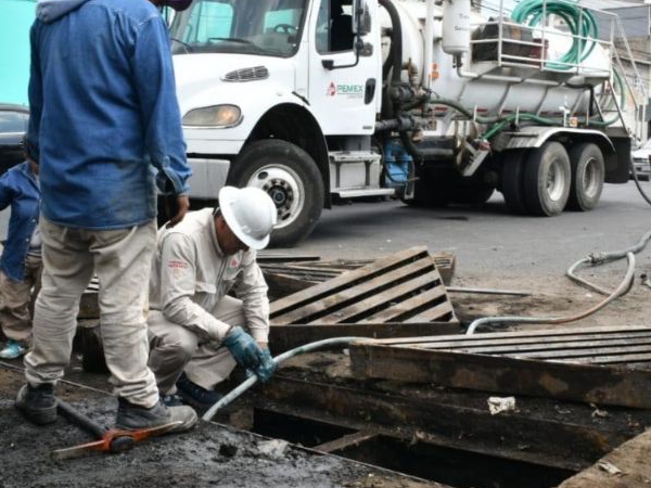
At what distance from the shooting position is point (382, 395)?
4.47m

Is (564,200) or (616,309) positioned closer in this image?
(616,309)

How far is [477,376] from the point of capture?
438 cm

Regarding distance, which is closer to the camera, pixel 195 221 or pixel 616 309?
pixel 195 221

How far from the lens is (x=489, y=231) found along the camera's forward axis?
11.5 meters

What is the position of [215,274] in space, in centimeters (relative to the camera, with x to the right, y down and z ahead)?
(-49, 14, 432)

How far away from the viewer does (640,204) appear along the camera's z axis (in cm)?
1553

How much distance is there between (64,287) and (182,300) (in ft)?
1.82

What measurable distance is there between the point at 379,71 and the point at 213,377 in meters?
6.76

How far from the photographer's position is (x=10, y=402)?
165 inches

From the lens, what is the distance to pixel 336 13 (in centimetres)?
1024

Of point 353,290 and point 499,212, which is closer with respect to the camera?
point 353,290

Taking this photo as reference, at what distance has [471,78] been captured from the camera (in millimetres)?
12192

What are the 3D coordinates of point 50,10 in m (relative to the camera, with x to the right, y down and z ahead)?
(-1.00, -0.85, 3.52)

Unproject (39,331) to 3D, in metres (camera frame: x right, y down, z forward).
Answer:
(-1.09, 0.33, 3.71)

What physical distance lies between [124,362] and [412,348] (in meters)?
1.44

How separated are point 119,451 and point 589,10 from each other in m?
12.5

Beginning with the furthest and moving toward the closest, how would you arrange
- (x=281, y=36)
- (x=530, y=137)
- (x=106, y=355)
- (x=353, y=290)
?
(x=530, y=137), (x=281, y=36), (x=353, y=290), (x=106, y=355)

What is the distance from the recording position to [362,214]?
1347cm

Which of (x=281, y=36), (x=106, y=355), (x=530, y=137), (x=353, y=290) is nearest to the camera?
(x=106, y=355)

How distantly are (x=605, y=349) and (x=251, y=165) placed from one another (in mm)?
5274

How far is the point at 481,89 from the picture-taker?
12539 millimetres

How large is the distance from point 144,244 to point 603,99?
12760mm
